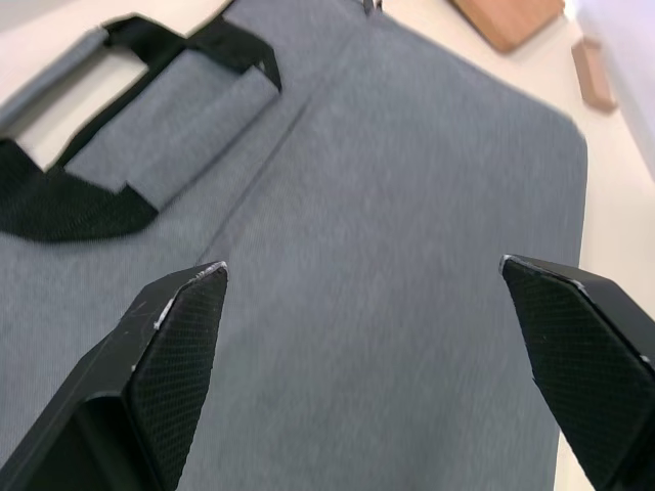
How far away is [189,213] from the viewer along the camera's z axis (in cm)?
18.9

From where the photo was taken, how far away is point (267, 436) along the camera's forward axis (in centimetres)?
16.6

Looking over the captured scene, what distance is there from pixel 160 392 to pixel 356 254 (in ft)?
0.501

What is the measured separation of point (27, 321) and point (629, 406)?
0.190 meters

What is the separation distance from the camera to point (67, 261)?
0.548 feet

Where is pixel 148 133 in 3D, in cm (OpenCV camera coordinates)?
(-9.0, -5.4, 20.1)

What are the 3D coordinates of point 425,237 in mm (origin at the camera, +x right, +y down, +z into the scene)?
(55, -2, 228)

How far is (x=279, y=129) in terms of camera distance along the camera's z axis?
8.84 inches

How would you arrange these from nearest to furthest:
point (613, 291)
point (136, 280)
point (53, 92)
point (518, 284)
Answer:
point (613, 291), point (518, 284), point (136, 280), point (53, 92)

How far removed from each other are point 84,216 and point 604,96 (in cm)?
47.7

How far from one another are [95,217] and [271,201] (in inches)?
3.16

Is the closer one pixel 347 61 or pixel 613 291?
pixel 613 291

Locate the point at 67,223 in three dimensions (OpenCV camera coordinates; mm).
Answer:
(-114, -8, 174)

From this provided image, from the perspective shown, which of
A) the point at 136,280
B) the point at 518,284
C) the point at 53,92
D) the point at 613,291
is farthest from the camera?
the point at 53,92

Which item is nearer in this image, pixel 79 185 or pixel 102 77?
pixel 79 185

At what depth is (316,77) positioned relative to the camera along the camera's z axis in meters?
0.250

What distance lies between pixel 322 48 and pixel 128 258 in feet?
0.596

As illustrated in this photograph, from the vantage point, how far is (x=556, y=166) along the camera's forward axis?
0.294 meters

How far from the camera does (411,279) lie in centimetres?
21.5

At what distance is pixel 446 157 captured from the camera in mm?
259

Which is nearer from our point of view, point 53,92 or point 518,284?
point 518,284

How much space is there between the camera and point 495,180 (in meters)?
0.266

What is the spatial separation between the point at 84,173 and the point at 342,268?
0.128 meters
